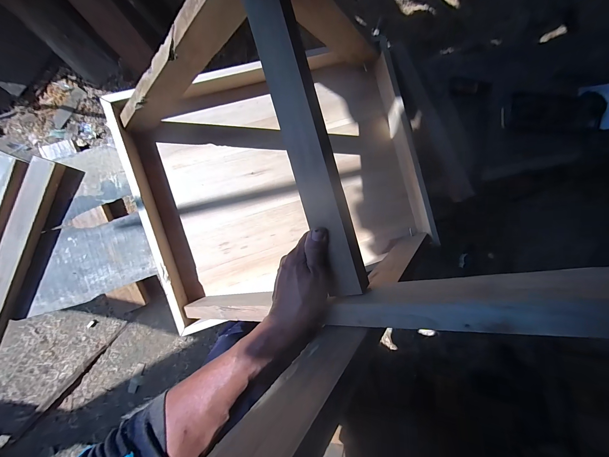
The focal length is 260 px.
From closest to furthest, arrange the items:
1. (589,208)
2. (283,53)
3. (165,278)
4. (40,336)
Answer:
(283,53)
(165,278)
(40,336)
(589,208)

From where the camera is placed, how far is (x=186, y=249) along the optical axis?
0.596 meters

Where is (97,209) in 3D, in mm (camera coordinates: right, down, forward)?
(-754, -68, 938)

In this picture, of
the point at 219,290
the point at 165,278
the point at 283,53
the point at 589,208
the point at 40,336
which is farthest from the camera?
the point at 589,208

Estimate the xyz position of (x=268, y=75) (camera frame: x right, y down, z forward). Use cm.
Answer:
(-4.0, -17.1, 28.7)

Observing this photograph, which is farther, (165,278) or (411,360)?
(411,360)

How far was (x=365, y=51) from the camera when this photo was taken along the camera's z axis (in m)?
0.563

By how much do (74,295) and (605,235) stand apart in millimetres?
1939

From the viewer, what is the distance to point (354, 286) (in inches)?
11.45

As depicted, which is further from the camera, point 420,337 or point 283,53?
point 420,337

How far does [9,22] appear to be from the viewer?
2.777 feet

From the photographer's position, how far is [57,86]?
3.127 ft

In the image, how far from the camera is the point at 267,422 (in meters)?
0.184

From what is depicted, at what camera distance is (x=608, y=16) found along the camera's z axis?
1.044m

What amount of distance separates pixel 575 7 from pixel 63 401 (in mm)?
2655

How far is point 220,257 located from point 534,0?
1.743 meters

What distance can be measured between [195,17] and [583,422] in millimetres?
2080

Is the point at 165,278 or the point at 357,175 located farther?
the point at 357,175

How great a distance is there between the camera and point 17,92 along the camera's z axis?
37.25 inches

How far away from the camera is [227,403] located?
0.841 ft

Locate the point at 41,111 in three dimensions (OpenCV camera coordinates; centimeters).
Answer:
(-99.6, -44.3, 97.3)

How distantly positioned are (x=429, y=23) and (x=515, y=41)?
1.639 ft

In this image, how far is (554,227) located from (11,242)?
76.96 inches
